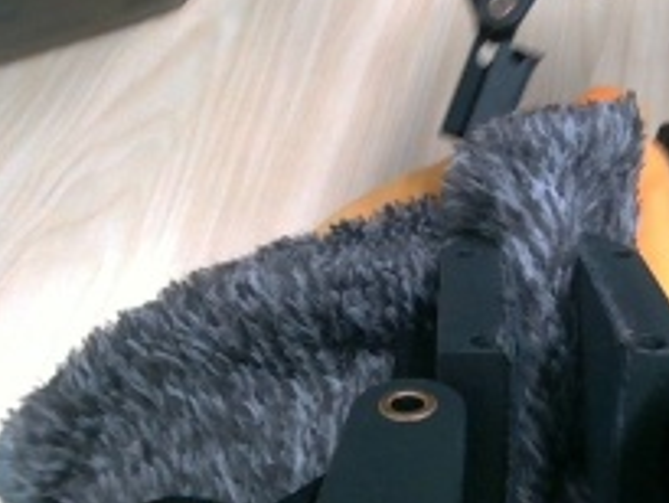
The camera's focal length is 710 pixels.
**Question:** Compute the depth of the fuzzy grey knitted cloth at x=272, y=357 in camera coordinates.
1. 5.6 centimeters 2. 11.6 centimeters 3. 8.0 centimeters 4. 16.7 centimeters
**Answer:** 2. 11.6 centimeters

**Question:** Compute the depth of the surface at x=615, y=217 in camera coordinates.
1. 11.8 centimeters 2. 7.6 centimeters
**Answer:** 1. 11.8 centimeters

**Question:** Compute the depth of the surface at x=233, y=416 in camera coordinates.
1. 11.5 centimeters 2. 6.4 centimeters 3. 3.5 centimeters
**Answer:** 1. 11.5 centimeters

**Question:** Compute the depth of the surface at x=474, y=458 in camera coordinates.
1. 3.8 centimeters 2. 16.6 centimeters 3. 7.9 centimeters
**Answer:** 3. 7.9 centimeters

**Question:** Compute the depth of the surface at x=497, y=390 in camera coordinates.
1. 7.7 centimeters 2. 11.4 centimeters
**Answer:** 1. 7.7 centimeters

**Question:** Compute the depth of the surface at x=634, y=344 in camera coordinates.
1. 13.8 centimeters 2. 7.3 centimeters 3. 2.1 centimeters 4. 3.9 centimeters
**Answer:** 2. 7.3 centimeters

